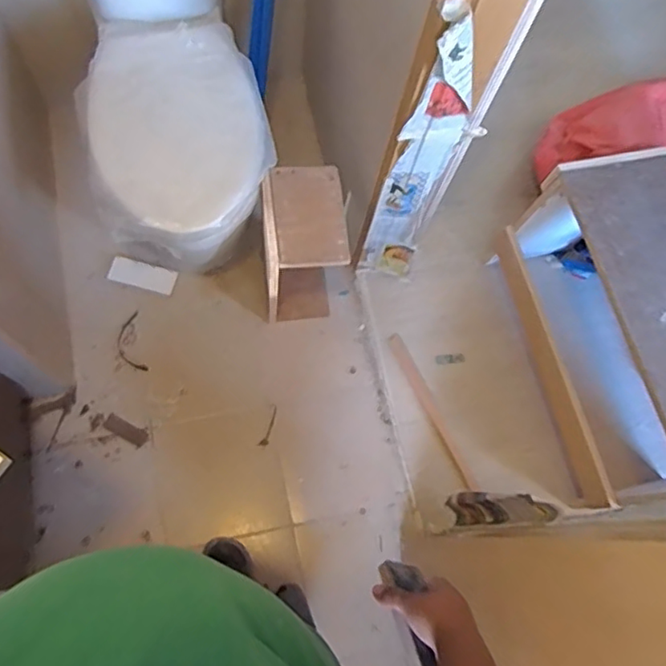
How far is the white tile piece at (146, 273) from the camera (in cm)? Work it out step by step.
Edge pixels: (110, 267), (175, 285)
Physical size ≈ 18.2 cm
Apparent size = sqrt((175 - 110)^2 + (285 - 267)^2) = 67 px
Focal length ≈ 580 px
Distance = focal length * physical size / apparent size = 580 * 18.2 / 67 = 157.6 cm
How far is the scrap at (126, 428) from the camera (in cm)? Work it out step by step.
Edge pixels: (105, 418), (148, 441)
Physical size ≈ 12.1 cm
Apparent size = sqrt((148 - 105)^2 + (441 - 418)^2) = 49 px
Distance = focal length * physical size / apparent size = 580 * 12.1 / 49 = 143.2 cm
